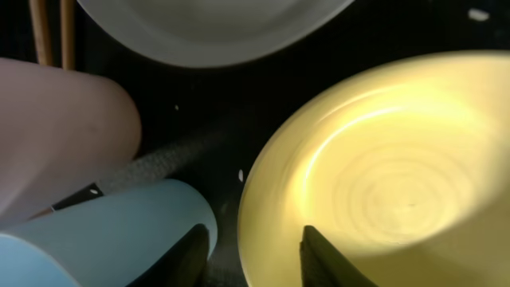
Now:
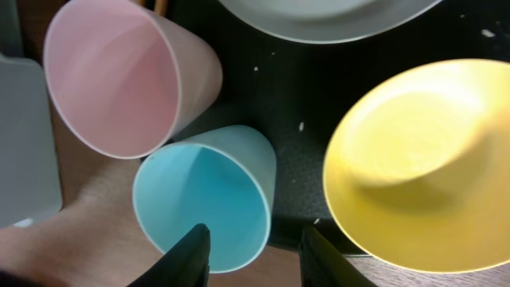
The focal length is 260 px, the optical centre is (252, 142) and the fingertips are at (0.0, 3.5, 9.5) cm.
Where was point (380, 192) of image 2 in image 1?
[361, 264]
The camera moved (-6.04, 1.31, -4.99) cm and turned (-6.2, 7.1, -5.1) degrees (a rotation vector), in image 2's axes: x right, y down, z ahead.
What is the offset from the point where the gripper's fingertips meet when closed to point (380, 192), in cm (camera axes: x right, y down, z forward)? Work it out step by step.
Same point in image 1: (361, 264)
Lens distortion: small
Without the rotation = (361, 264) rotated by (6.2, -7.1, 5.1) degrees = (312, 234)
Disparity in x = 312 - 380 = -68 px
Pixels from centre = 312 - 252 = 60 px
Depth = (focal length * move right - pixels from centre * move ahead) / disparity = (260 * (-6.04) - 60 * (-4.99)) / (-68) = (-1570.4 - (-299.4)) / (-68) = -1271 / (-68) = 18.7 cm
Right of the camera = (x - centre x) * depth / focal length = (380 - 252) * 18.7 / 260 = 9.2 cm
Down from the camera = (y - centre y) * depth / focal length = (192 - 142) * 18.7 / 260 = 3.6 cm
From the fingertips = (right, down, depth) - fingertips = (9.2, 3.6, 18.7) - (0.0, 3.5, 9.5) = (9.2, 0.1, 9.2) cm
Is that point where the fingertips would close? no
